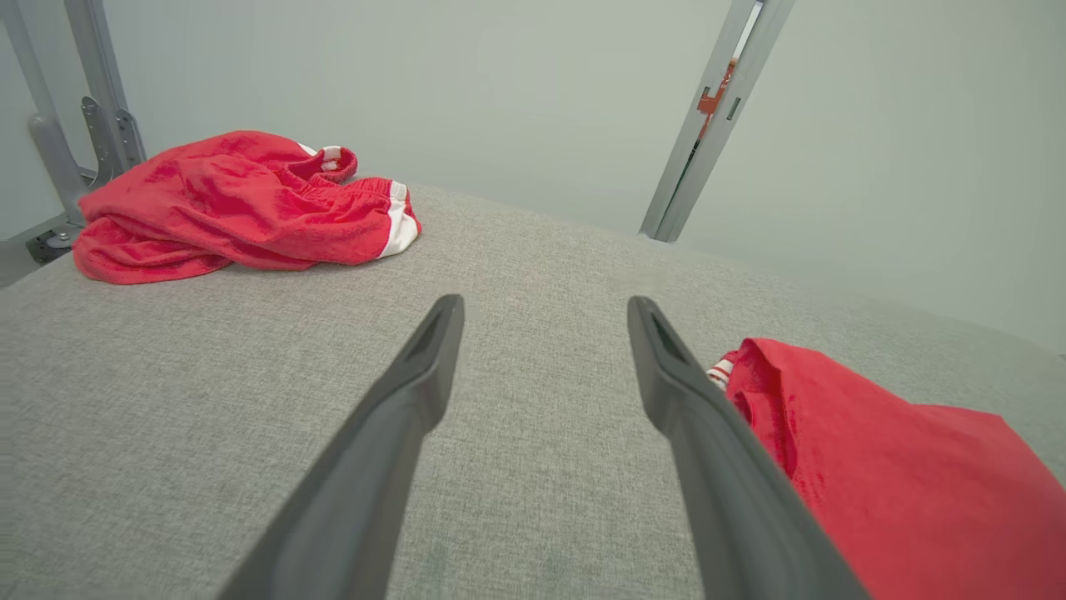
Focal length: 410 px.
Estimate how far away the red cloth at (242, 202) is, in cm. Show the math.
Actual size ≈ 21.7 cm
Endpoints: (85, 216), (406, 189)
Apparent size = √((406 - 85)² + (216 - 189)²) = 322 px
Depth = focal length × actual size / apparent size = 410 × 21.7 / 322 = 27.6 cm
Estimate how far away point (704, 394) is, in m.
0.07
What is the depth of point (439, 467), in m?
0.18
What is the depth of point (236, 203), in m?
0.26
